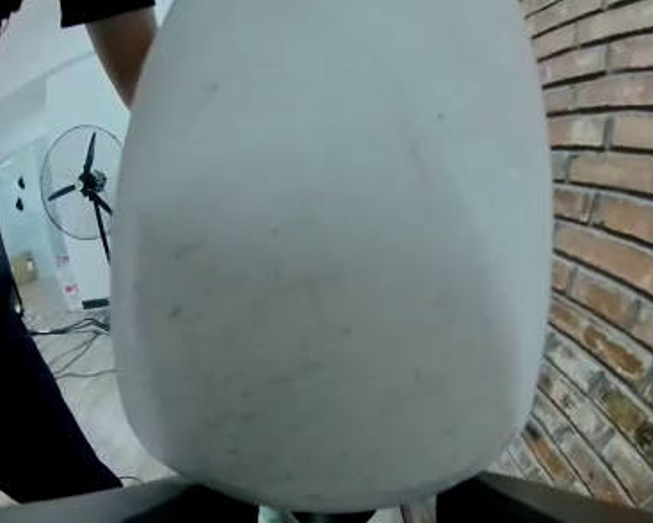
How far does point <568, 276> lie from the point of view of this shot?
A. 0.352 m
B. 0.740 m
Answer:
A.
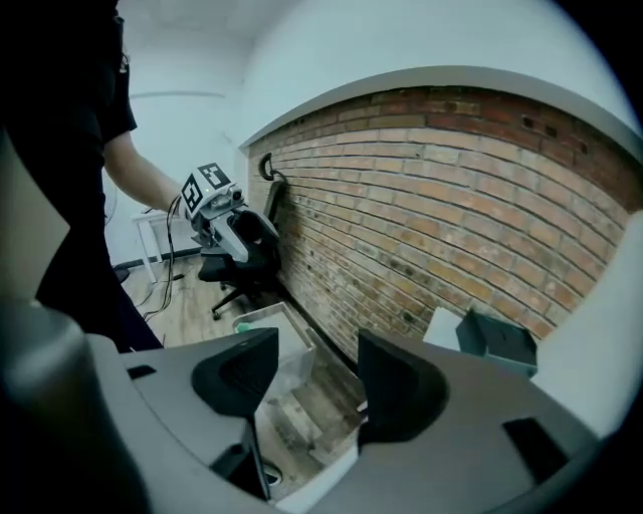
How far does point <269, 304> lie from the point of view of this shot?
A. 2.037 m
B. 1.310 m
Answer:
B.
